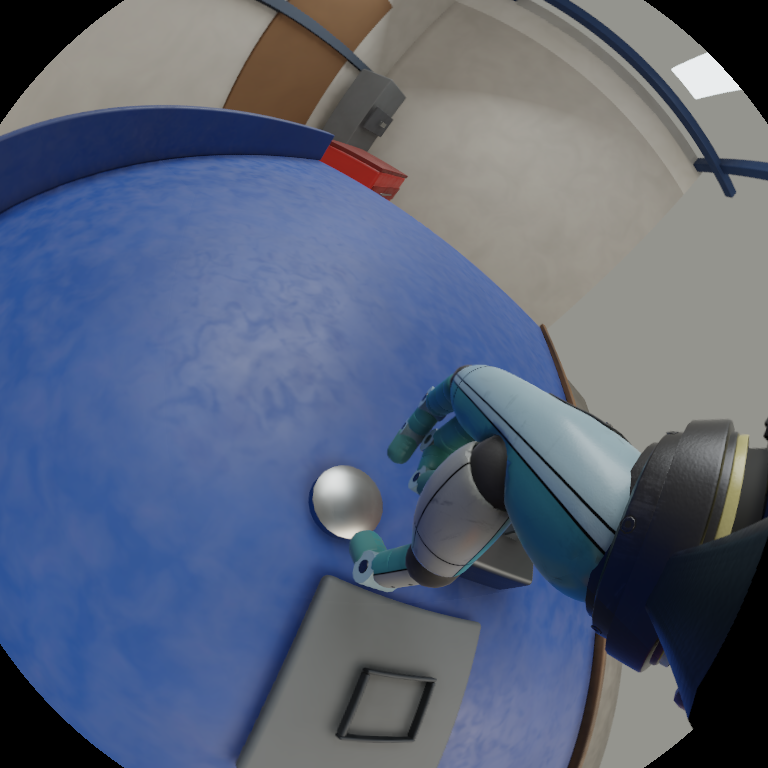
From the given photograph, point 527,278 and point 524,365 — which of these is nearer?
point 524,365

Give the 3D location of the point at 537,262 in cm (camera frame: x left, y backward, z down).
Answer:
(-153.8, -232.8, -121.8)

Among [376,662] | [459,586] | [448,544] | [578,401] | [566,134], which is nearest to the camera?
[448,544]

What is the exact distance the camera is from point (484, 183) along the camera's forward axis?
2.031 m

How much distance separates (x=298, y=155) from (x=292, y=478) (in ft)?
4.078

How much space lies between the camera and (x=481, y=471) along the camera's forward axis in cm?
8.1

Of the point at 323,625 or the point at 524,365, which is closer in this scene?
the point at 323,625

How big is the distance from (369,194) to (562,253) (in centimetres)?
225.3

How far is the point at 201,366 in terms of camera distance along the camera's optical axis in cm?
22.3

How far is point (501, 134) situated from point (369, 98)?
123.2cm

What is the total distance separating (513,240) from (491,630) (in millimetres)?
2905

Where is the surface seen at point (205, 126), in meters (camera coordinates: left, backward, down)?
(0.469, -0.397, -0.676)

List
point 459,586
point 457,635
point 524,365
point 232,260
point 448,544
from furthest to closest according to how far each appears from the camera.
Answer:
point 524,365, point 232,260, point 459,586, point 457,635, point 448,544

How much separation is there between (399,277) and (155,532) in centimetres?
58.7

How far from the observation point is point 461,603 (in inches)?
8.62

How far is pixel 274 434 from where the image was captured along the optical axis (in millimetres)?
231

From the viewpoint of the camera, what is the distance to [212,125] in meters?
0.413

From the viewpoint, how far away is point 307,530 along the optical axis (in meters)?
0.197

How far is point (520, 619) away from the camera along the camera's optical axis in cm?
23.4

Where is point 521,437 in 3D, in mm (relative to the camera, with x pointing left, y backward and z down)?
(-40, -74, 16)

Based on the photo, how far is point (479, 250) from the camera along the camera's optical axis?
2462mm

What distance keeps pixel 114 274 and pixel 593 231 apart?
3.225 metres
